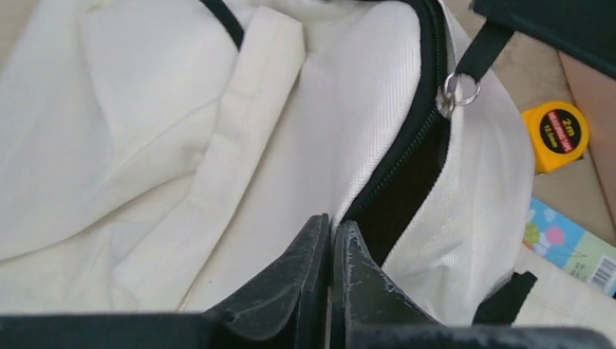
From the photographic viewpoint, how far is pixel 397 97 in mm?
176

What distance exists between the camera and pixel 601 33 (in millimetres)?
129

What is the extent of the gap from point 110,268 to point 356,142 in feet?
0.776

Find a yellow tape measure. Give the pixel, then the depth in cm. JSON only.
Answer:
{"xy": [556, 134], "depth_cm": 37.1}

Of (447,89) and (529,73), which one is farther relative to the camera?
(529,73)

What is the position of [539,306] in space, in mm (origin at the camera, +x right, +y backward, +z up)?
(180, -341, -103)

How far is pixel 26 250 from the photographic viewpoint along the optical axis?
34.1cm

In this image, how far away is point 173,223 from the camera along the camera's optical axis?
327mm

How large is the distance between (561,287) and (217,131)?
0.289 m

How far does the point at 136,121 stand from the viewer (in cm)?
33.1

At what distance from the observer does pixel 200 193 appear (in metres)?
0.328

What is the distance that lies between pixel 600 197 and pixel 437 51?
0.994 ft

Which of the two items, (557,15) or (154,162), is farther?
(154,162)

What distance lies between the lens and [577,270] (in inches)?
14.48

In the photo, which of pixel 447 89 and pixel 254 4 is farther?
pixel 254 4

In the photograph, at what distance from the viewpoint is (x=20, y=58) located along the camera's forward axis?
357 millimetres

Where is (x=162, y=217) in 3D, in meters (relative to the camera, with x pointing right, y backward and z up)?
(-0.103, -0.341, -0.030)

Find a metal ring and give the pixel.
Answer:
(462, 89)

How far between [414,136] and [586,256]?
0.960 feet
